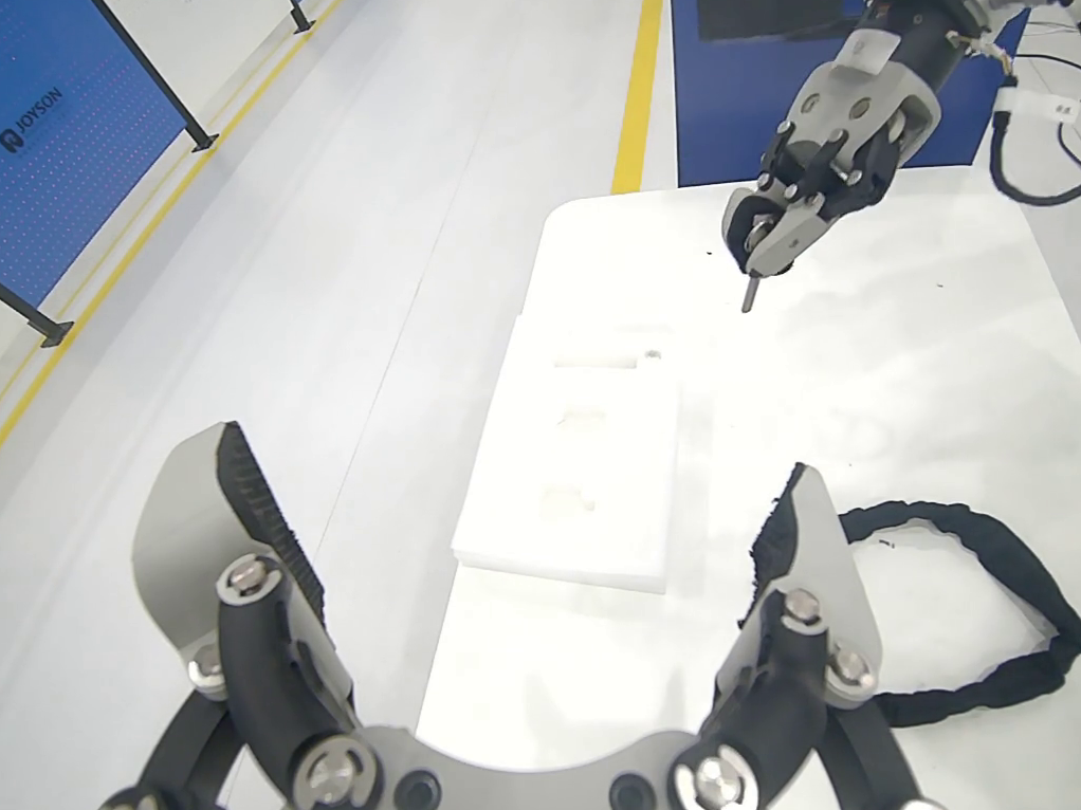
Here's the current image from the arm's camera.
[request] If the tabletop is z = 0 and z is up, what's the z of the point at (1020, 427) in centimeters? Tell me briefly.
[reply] The point at (1020, 427) is 0 centimeters above the tabletop.
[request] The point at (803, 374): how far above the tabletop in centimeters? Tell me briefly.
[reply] Measured up from the tabletop, the point at (803, 374) is at 0 centimeters.
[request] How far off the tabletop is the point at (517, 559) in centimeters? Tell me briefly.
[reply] The point at (517, 559) is 3 centimeters above the tabletop.
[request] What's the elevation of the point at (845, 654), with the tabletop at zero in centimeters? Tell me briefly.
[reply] The point at (845, 654) is 36 centimeters above the tabletop.
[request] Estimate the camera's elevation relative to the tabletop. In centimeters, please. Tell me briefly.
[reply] The camera is 46 centimeters above the tabletop.
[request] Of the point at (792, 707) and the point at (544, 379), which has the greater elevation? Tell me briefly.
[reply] Of the point at (792, 707) and the point at (544, 379), the point at (792, 707) is higher.
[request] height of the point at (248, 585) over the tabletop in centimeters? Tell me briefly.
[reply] Relative to the tabletop, the height of the point at (248, 585) is 39 centimeters.
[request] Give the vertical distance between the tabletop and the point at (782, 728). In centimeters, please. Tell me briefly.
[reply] Relative to the tabletop, the height of the point at (782, 728) is 37 centimeters.
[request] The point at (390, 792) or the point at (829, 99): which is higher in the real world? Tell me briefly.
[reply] The one that's higher is the point at (390, 792).
